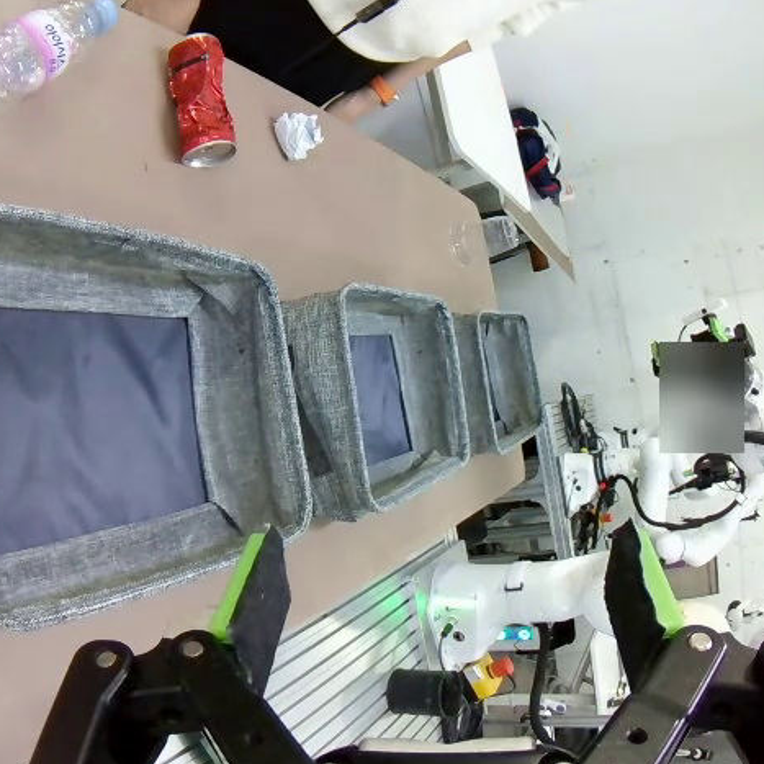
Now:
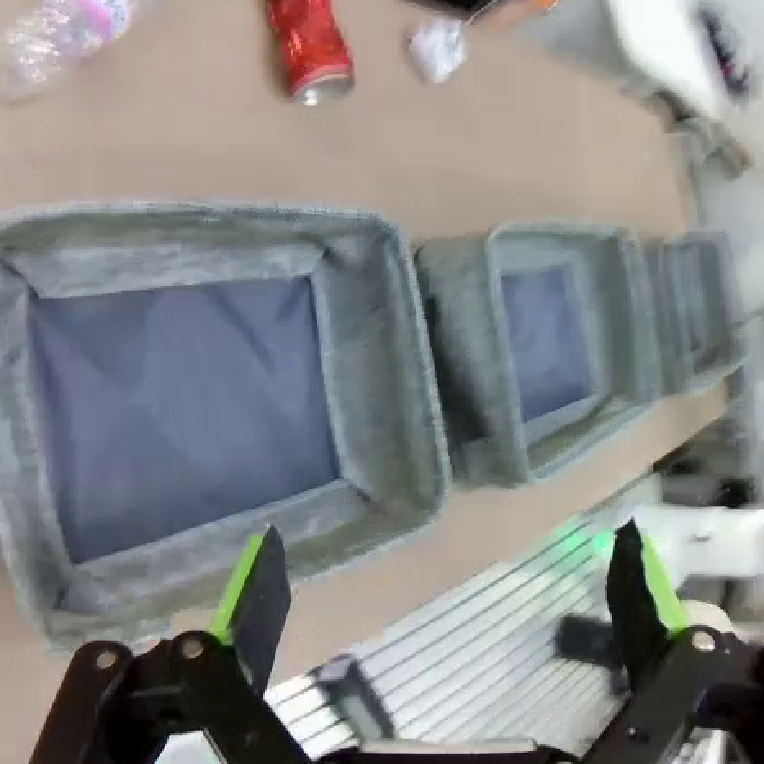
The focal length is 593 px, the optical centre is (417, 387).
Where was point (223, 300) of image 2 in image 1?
[118, 330]
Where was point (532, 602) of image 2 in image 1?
[363, 657]
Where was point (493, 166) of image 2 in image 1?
[333, 243]
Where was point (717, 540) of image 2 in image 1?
[528, 590]
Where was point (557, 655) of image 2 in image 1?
[389, 710]
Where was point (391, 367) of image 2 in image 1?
[257, 401]
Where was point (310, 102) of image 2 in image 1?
[195, 164]
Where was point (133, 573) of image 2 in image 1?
[35, 571]
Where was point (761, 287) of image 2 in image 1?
[554, 378]
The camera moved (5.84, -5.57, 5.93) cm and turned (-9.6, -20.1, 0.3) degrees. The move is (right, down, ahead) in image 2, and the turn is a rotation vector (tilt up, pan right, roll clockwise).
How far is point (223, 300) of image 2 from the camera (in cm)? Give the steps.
Same point in image 1: (118, 330)
Lens distortion: too large to triangulate
Depth ≈ 38.5 cm
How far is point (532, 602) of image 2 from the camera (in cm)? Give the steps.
Same point in image 1: (363, 657)
Lens distortion: too large to triangulate
Depth ≈ 82.8 cm
